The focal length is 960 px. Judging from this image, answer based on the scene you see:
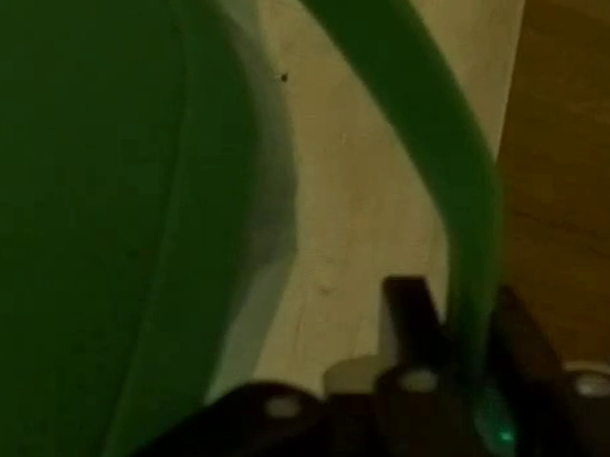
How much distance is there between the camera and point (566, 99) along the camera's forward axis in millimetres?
1443

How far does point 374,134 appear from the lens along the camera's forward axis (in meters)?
0.39

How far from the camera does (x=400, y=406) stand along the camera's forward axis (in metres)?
0.12

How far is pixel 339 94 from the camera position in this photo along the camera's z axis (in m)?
0.39

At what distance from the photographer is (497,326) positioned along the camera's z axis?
0.15m

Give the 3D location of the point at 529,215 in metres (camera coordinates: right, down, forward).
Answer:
(0.323, -0.018, 1.391)

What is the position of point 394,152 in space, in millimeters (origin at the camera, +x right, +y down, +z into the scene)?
(36, -30, 387)

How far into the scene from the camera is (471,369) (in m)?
0.15

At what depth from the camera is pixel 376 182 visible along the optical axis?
0.38m

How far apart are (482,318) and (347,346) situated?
21.6 cm

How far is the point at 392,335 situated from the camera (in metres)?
0.15

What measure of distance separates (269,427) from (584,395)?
42mm

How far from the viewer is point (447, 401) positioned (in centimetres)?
12.3

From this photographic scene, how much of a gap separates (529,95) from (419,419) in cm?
137.1

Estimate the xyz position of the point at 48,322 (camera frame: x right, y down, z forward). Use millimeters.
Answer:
(-37, 14, 138)
